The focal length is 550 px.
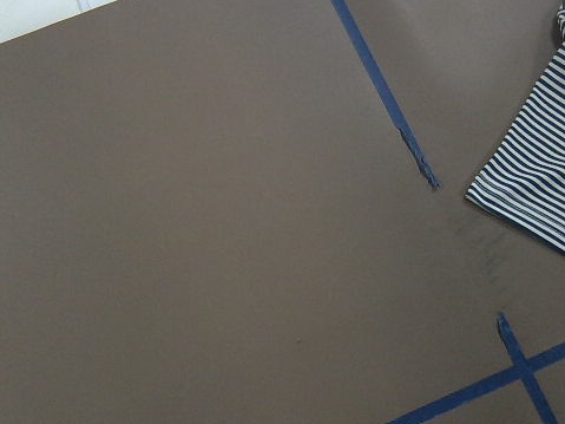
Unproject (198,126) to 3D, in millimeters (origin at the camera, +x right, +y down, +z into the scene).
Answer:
(-68, -69, 441)

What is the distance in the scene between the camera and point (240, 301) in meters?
0.414

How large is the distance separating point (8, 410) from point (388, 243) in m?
0.306

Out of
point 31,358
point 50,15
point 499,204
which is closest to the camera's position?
point 31,358

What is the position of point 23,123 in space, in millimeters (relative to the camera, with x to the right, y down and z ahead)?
(-212, -72, 437)

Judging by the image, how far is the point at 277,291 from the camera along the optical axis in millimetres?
417

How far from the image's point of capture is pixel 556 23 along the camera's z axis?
474mm

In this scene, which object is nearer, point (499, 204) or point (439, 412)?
point (439, 412)

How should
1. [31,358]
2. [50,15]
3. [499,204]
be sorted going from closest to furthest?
[31,358] → [499,204] → [50,15]

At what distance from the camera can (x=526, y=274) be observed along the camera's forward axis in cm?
42.6

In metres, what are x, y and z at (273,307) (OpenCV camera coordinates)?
(-0.007, 0.072, 0.414)

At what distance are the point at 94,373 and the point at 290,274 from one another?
0.161m

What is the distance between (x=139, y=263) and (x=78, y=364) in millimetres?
84

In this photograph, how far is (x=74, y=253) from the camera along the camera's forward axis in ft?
1.367

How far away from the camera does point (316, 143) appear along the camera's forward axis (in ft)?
1.450

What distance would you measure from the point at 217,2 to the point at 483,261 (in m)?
0.303

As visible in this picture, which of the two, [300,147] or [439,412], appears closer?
[439,412]

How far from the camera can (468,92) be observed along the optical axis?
1.497 feet

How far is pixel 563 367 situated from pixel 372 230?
0.551ft

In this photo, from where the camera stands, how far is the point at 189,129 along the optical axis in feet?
1.446

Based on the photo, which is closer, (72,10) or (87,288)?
(87,288)

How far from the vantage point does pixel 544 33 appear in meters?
0.471

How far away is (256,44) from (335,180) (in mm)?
134
